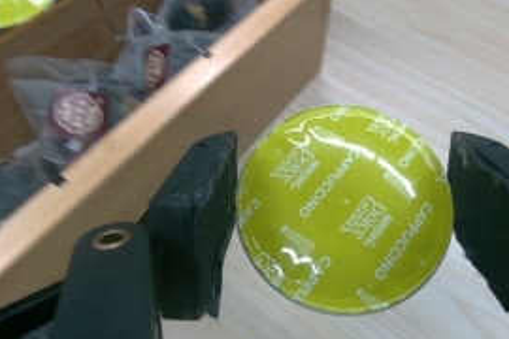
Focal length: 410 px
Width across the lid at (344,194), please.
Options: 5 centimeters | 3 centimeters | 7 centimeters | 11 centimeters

5 centimeters

